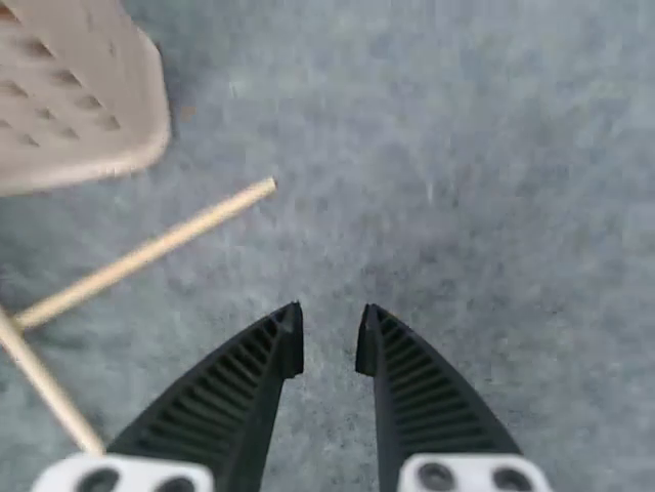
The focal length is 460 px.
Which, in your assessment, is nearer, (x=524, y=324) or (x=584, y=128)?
(x=524, y=324)

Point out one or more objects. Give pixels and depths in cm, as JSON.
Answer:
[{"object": "chopstick", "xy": [144, 255], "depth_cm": 19.6}]

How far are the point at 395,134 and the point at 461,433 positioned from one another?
0.150 m

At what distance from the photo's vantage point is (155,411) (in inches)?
3.45

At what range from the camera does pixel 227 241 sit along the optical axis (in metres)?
0.200

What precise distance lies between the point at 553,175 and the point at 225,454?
0.182 m

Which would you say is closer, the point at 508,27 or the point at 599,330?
the point at 599,330

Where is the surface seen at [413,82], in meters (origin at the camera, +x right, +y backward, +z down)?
(0.036, -0.216, -0.077)

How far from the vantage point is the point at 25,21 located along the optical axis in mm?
122

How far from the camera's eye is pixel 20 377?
0.183 meters

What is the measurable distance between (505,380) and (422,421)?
108 mm

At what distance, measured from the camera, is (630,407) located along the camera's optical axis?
181 mm

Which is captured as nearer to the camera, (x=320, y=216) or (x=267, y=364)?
(x=267, y=364)

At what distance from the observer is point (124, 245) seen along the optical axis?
199 millimetres

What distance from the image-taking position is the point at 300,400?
0.596 ft

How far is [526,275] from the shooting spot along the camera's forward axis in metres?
0.193

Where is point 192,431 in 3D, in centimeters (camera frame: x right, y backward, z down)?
(-2.6, -8.5, 3.4)

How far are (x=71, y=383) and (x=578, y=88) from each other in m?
0.254
